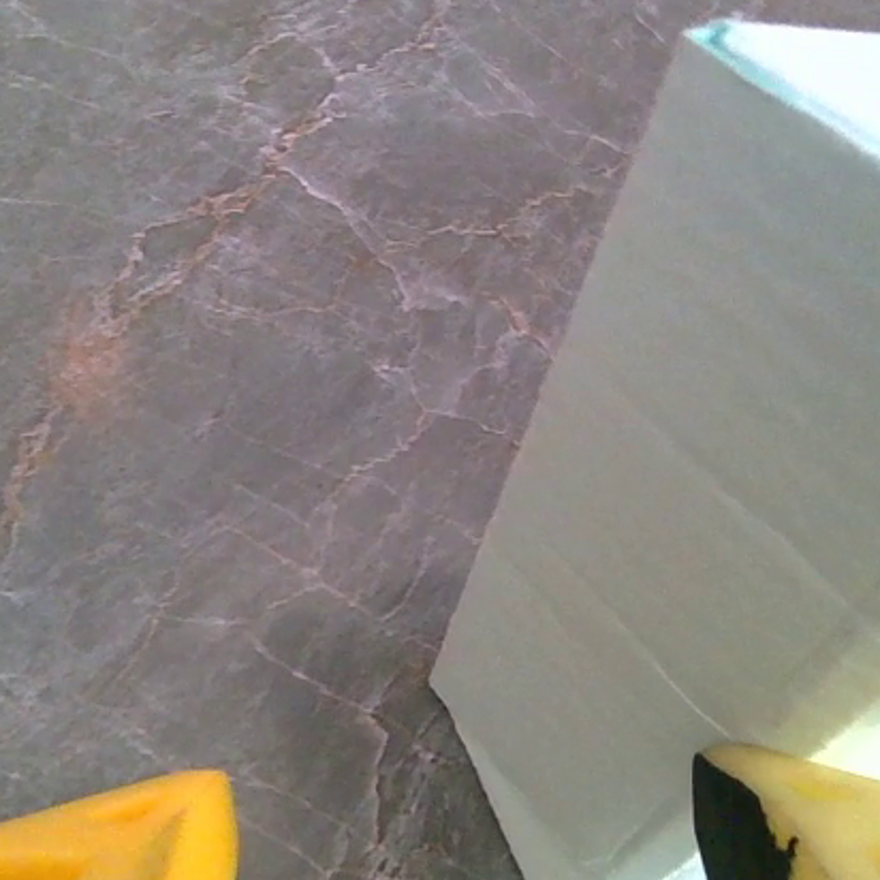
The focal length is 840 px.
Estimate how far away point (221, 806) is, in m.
0.090
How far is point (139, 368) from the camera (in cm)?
14.0
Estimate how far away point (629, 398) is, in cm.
8.3
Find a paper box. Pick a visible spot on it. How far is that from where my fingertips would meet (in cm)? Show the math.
Where the fingertips would meet: pixel (470, 789), depth ≈ 9.4 cm
Paper box: pixel (791, 432), depth ≈ 7.0 cm
Ahead = object depth - fingertip depth = 7.0 - 9.4 = -2.4 cm
Right of the fingertips ≈ 2.7 cm
Down from the fingertips ≈ -3.9 cm
Distance = √(ahead² + right² + down²) = √((-2.4)² + 2.7² + (-3.9)²) = 5.3 cm
